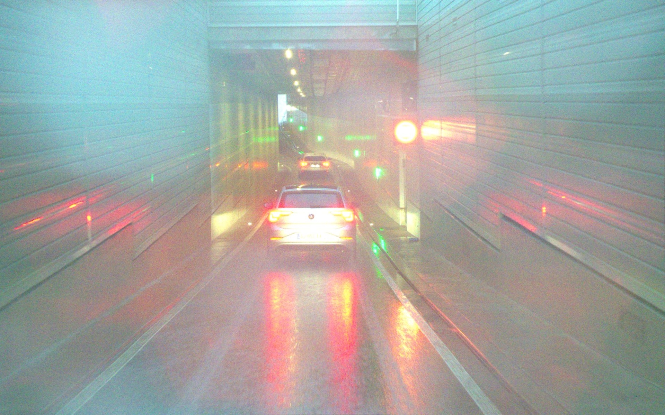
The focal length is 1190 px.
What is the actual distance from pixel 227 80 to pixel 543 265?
1751 cm

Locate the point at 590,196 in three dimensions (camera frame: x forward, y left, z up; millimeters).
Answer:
(10880, -2381, 61)

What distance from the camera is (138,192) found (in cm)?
1551

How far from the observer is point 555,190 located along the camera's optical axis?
12.6 m

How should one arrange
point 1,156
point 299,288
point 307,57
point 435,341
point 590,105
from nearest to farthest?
1. point 1,156
2. point 590,105
3. point 435,341
4. point 299,288
5. point 307,57

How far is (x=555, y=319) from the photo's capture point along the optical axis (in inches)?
502

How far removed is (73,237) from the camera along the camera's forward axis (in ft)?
37.4

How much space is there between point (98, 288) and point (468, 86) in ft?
28.9

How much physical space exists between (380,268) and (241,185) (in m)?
13.7

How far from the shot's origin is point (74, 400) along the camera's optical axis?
8.48 metres

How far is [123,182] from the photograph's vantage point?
47.3 ft

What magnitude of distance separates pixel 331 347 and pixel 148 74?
6924 mm

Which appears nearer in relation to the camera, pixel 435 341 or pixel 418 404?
pixel 418 404

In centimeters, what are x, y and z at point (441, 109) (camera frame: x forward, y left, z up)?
(2463, -230, 193)

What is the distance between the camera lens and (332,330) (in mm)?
21207

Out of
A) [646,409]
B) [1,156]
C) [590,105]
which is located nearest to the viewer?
[646,409]

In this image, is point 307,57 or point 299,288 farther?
point 307,57

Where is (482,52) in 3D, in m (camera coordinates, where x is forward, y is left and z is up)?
(17.94, -2.31, 2.26)

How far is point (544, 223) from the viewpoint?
1327cm

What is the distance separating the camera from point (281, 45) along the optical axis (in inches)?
1080

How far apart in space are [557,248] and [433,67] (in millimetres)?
13719

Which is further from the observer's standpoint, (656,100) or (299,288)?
(299,288)

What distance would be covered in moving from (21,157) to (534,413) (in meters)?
4.47
